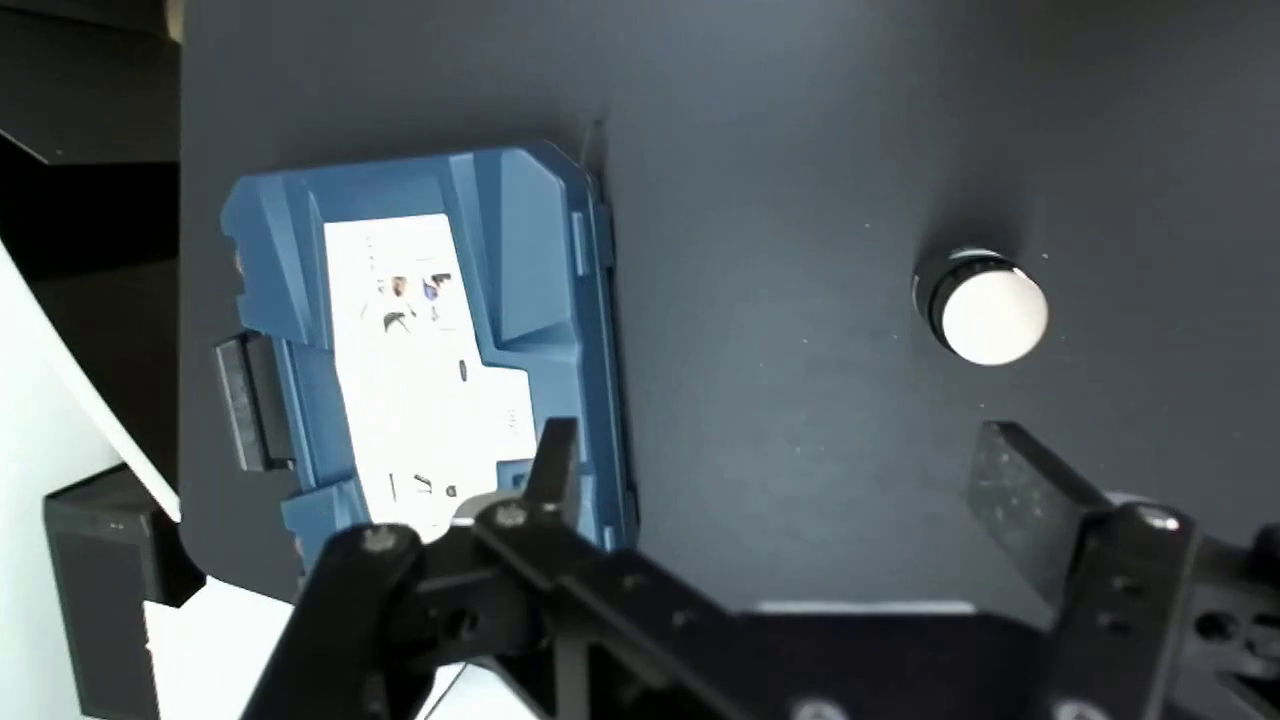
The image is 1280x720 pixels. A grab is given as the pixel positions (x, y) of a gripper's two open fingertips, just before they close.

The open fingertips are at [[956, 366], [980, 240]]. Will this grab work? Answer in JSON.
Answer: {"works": true}

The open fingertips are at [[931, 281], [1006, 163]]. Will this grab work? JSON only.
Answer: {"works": false, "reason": "finger_hits_object"}

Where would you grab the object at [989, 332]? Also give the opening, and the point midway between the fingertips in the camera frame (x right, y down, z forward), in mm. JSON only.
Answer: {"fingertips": [[930, 355], [1032, 258]], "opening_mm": 79, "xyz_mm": [202, -34, 442]}

